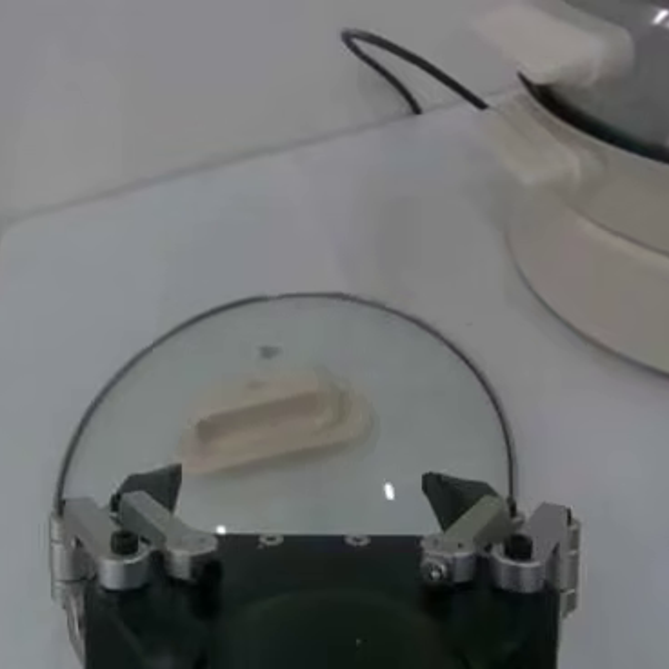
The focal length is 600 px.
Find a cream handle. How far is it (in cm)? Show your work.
Location: (266, 419)
Edges: (182, 437), (361, 395)
Size in pixels = √((361 - 182)² + (437 - 395)²) = 184 px
Actual size ≈ 10.8 cm
Depth = focal length × actual size / size in pixels = 600 × 10.8 / 184 = 35.2 cm
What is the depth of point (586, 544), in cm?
30.5
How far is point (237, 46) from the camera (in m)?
0.546
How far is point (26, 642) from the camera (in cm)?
32.4
